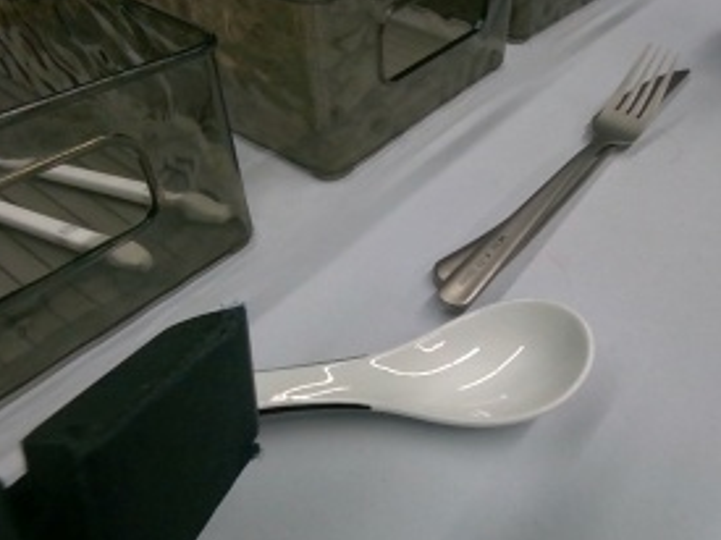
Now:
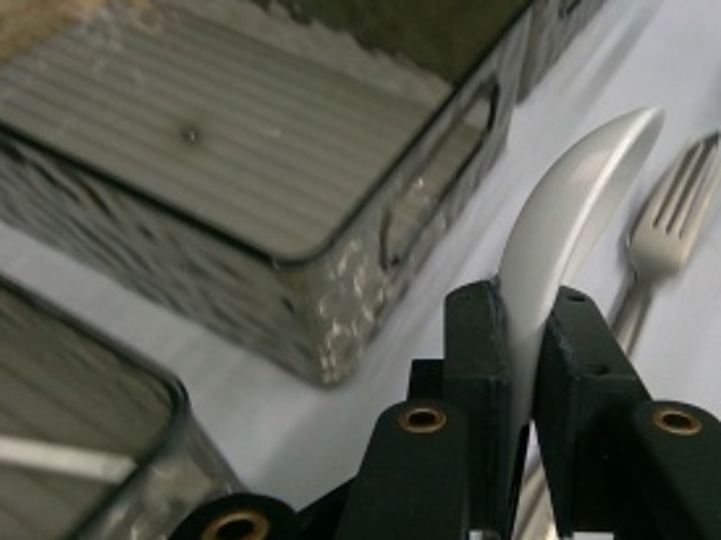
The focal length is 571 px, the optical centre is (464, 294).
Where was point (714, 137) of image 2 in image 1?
[684, 71]
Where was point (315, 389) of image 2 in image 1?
[317, 180]
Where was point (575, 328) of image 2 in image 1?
on the gripper
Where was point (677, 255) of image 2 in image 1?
[632, 126]
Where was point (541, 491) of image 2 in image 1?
[482, 246]
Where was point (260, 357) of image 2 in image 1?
[279, 160]
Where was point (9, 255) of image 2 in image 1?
hidden
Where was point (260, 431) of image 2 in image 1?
[269, 198]
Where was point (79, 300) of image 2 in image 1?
hidden
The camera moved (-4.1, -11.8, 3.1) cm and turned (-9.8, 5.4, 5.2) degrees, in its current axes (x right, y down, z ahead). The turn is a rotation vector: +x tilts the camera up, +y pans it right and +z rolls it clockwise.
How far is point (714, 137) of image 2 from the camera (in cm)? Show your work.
In image 1: (684, 71)
Lens distortion: small
With the camera's turn undone = (684, 71) rotated by (9.8, -5.4, -5.2) degrees = (614, -60)
Parallax in y = -60 − 137 = -197 px
Pixels from centre = -60 − 294 = -354 px
Depth = (focal length × move down − pixels from centre × move ahead) / parallax = (571 × (-11.8) − (-354) × 3.1) / (-197) = (-6737.8 − (-1097.4)) / (-197) = -5640.4 / (-197) = 28.6 cm
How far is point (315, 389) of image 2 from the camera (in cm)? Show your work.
In image 1: (317, 180)
Lens distortion: small
With the camera's turn undone = (317, 180) rotated by (9.8, -5.4, -5.2) degrees = (234, 86)
Parallax in y = 86 − 389 = -303 px
Pixels from centre = 86 − 294 = -208 px
Depth = (focal length × move down − pixels from centre × move ahead) / parallax = (571 × (-11.8) − (-208) × 3.1) / (-303) = (-6737.8 − (-644.8)) / (-303) = -6093 / (-303) = 20.1 cm
